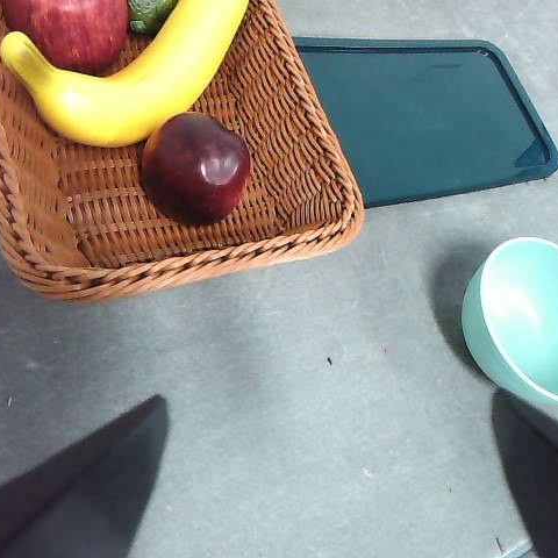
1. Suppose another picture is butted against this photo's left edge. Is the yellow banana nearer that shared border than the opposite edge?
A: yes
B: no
A
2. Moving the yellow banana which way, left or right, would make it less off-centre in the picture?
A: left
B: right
B
